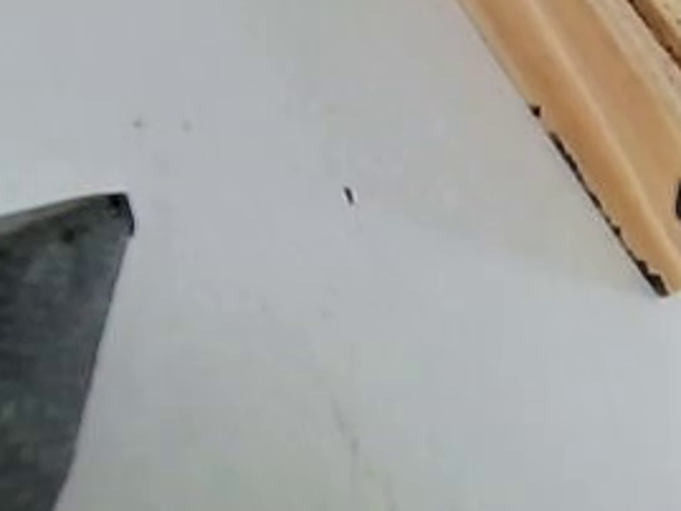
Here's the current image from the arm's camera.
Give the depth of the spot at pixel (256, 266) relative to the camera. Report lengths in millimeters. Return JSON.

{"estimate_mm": 125}

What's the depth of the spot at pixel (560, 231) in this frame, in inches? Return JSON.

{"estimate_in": 6.8}

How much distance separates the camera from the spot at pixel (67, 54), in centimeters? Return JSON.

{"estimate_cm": 12.6}

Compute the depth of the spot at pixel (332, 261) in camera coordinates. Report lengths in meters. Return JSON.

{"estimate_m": 0.134}

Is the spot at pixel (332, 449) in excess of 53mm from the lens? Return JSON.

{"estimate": true}

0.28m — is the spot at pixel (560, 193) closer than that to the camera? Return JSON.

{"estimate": true}

